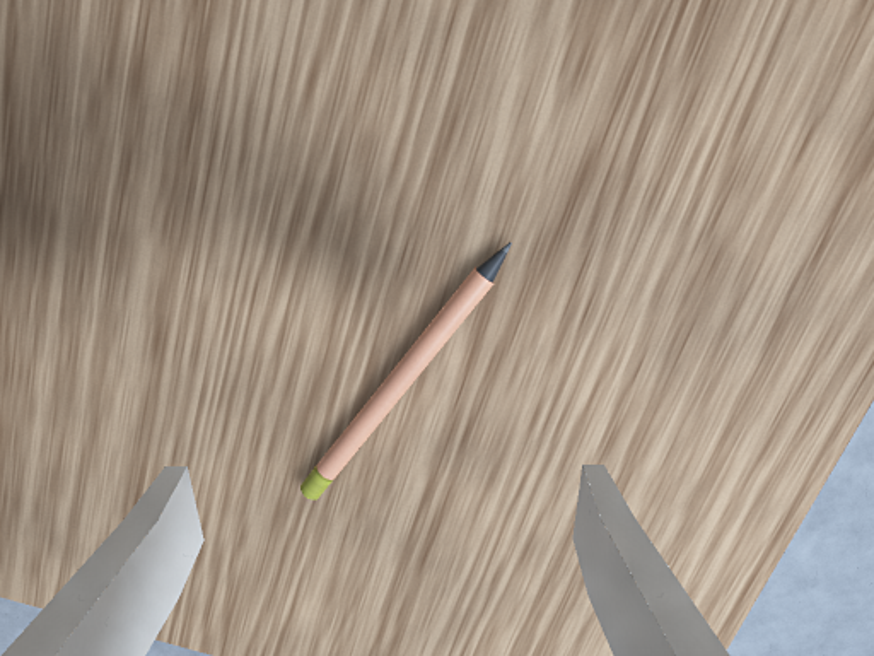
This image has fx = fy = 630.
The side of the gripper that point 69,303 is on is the left.
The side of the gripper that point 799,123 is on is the right.
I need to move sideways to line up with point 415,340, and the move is 4 mm right.
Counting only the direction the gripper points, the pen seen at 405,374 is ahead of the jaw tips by 82 mm.
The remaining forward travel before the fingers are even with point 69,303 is 100 mm.
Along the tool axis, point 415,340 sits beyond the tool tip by 92 mm.
